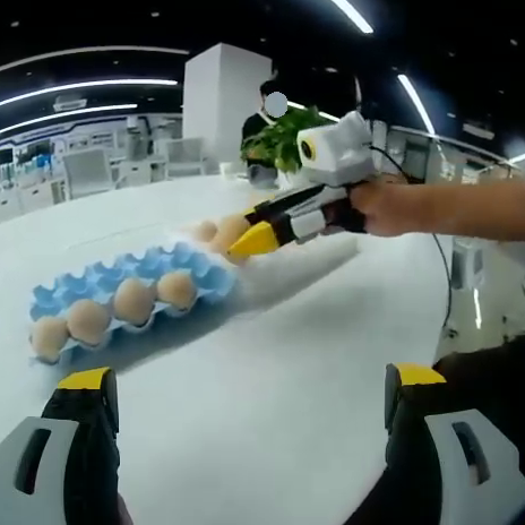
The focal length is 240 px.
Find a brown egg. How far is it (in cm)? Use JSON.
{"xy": [177, 287], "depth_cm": 22.4}
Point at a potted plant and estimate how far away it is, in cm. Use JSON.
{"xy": [275, 145], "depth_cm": 78.7}
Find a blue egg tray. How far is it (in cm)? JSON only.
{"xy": [99, 281], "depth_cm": 24.1}
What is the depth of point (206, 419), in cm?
15.0
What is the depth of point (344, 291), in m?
0.314
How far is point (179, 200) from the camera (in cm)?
72.7
